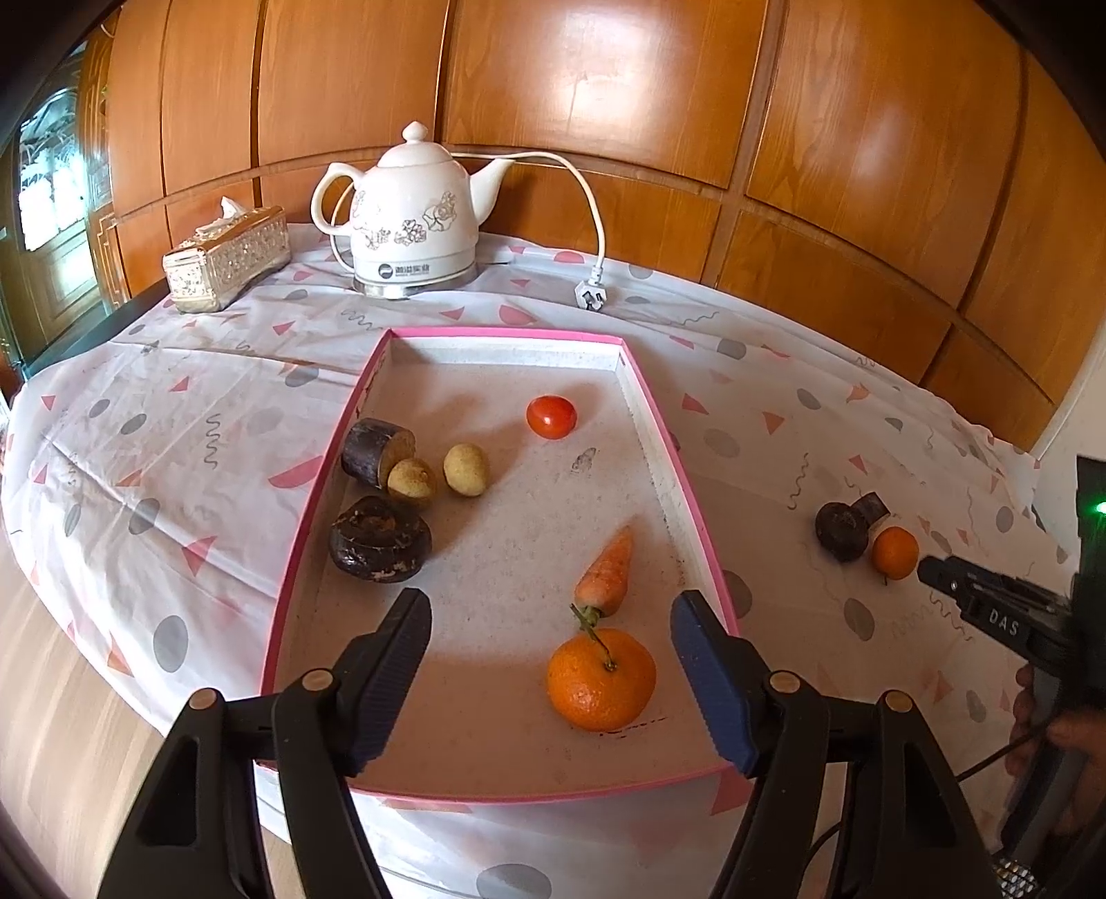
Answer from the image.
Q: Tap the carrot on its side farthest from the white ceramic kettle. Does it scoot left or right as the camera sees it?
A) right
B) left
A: B)
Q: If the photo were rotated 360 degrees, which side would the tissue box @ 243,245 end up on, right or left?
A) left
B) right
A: A)
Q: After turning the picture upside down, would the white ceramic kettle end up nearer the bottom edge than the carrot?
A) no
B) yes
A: B)
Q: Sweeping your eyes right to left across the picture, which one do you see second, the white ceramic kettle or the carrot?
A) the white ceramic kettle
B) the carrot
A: A)
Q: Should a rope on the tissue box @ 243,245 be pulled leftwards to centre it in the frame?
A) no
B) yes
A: A)
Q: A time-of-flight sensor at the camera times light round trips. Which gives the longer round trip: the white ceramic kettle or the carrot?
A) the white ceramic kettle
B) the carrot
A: A)
